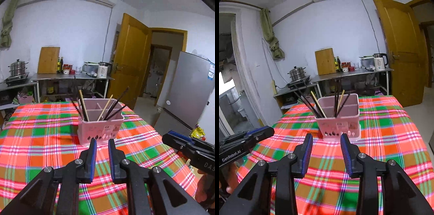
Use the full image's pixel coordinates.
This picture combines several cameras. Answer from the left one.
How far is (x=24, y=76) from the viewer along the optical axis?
2.944ft

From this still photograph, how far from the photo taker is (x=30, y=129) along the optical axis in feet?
1.074

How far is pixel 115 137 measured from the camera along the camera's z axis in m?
0.389

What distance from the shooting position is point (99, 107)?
14.50 inches

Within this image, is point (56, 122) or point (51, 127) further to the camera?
point (56, 122)

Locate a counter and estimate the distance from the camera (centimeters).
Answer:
[38, 140], 29.3 centimeters

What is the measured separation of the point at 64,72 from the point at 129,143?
1.435m

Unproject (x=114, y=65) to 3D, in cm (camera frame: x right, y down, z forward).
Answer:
(12.7, -69.2, 157.6)

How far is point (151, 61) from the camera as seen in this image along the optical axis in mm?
3243

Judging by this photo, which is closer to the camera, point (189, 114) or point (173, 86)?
point (189, 114)

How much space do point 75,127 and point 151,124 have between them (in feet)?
6.426

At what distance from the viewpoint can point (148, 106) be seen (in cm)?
287.0

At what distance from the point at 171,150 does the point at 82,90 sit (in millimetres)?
1562

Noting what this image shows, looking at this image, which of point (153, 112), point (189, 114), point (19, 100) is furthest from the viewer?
point (153, 112)

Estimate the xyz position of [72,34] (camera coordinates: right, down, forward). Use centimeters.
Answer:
(-55.0, -123.0, 128.2)

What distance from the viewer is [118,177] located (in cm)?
6.1

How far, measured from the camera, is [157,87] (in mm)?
3805

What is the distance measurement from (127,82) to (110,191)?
186.4 cm
